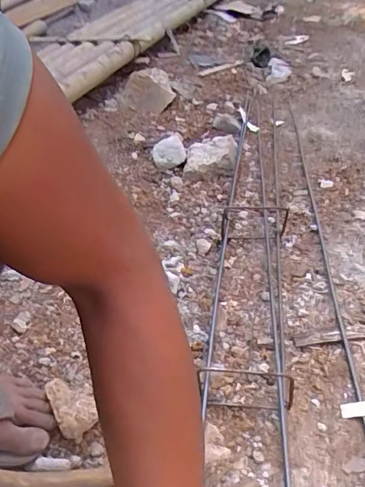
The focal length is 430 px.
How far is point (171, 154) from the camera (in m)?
1.024
